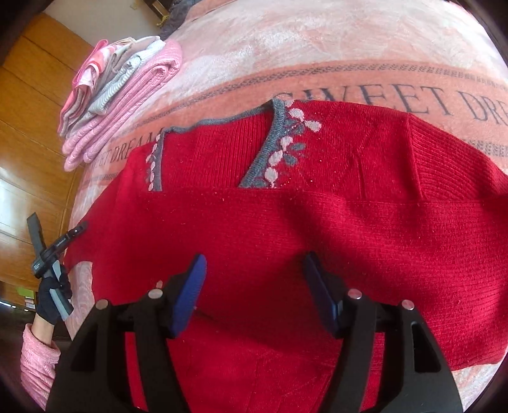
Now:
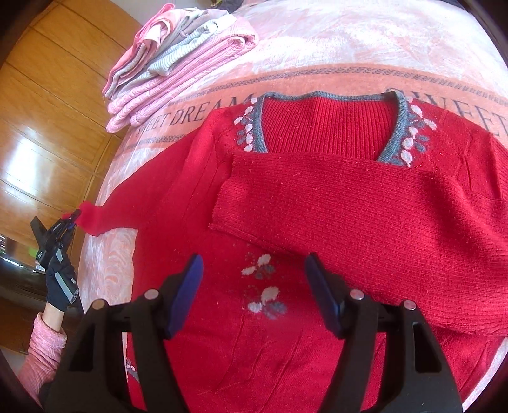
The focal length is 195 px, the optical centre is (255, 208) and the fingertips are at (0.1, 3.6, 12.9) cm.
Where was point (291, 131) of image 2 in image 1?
[177, 166]
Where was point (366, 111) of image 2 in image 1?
[240, 131]
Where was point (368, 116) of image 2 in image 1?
[240, 135]
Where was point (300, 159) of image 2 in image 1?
[176, 195]
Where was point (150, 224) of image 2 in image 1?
[99, 258]
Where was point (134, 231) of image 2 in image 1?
[91, 264]
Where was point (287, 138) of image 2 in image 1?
[174, 173]
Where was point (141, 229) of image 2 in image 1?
[94, 263]
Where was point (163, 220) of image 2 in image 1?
[107, 255]
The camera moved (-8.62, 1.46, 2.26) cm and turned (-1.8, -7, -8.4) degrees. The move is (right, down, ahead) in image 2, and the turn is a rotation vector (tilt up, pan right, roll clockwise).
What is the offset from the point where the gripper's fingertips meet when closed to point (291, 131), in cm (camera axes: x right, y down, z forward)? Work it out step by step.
In image 1: (177, 166)
Lens distortion: too large to triangulate
Depth ≈ 17.8 cm
Right of the camera ≈ 3.5 cm
Down from the camera ≈ -7.5 cm
Offset = (right, down, depth) - fingertips = (3.5, -7.5, 17.8) - (0.1, 3.6, 12.9) = (3.4, -11.1, 4.9) cm
Would the fingertips close on that exact spot? no
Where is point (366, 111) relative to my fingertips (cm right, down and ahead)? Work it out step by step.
In image 1: (240, 131)
Lens distortion: too large to triangulate
Depth ≈ 14.5 cm
Right of the camera ≈ 10.4 cm
Down from the camera ≈ -9.0 cm
Offset = (right, down, depth) - fingertips = (10.4, -9.0, 14.5) - (0.1, 3.6, 12.9) = (10.3, -12.6, 1.6) cm
Would the fingertips close on that exact spot? no
